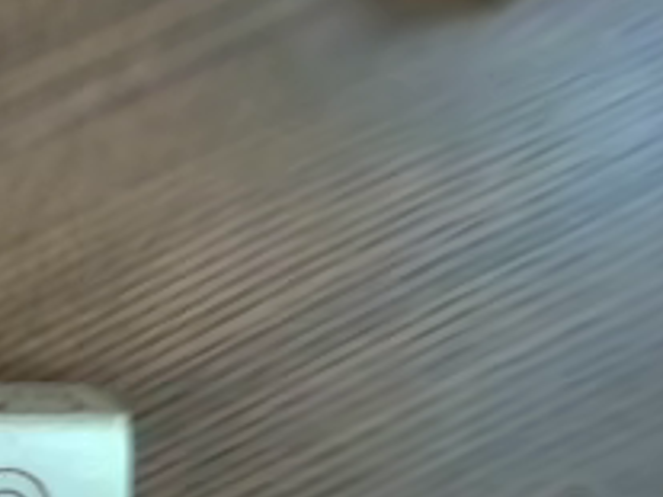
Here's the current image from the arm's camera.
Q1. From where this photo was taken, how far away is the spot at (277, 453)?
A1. 16.8 cm

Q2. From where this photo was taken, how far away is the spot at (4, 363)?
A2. 15.0 cm

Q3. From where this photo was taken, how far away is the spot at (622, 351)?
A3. 19.5 cm

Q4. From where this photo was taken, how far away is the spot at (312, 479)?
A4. 17.1 cm

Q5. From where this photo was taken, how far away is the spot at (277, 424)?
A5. 16.8 cm

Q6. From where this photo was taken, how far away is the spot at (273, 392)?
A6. 16.8 cm

